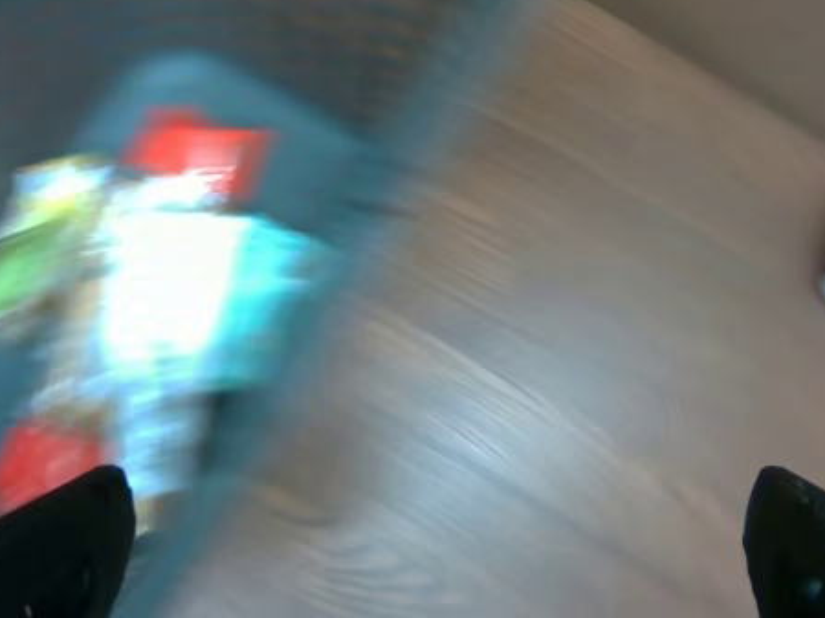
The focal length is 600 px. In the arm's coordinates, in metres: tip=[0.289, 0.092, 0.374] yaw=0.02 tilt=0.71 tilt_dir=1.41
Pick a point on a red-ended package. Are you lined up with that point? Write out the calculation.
Red-ended package: at (184, 147)
Where the gripper would land, going straight down: (349, 450)
Gap right in the image ≈ -0.136 m
Gap up in the image ≈ 0.223 m
Image right, in the arm's axes = (cos(yaw), sin(yaw)) = (cos(0.02), sin(0.02)) = (1.000, 0.020)
Image up, in the arm's axes = (-sin(yaw), cos(yaw)) = (-0.020, 1.000)
Move = gap right * image right + gap up * image up = -0.136 * (1.000, 0.020) + 0.223 * (-0.020, 1.000) = (-0.140, 0.220) m
Goal = tip + move = (0.289, 0.092) + (-0.140, 0.220) = (0.149, 0.312) m
Distance to move = sqrt((-0.140)^2 + 0.220^2) = 0.261 m
Lined up (within 0.02 m)? 0.261 >= 0.02, so no
